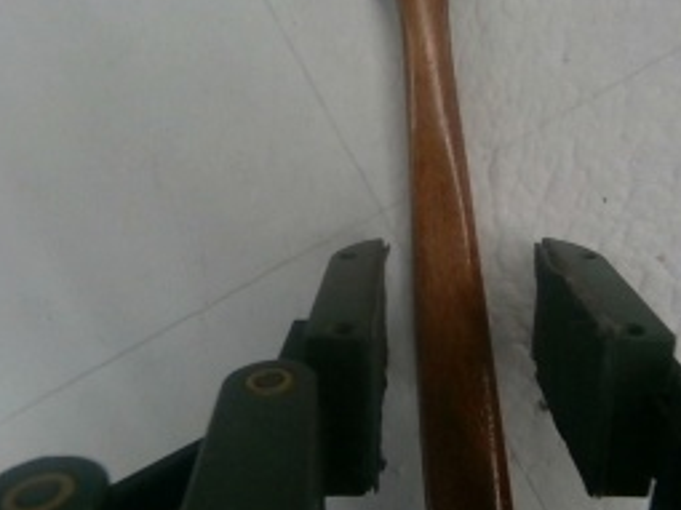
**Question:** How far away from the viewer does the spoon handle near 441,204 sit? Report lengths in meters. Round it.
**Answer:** 0.11 m.

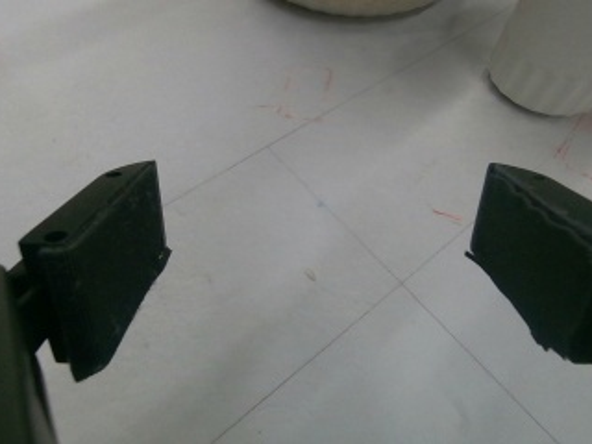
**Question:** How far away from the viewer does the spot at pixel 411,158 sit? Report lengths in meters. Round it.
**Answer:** 0.20 m.

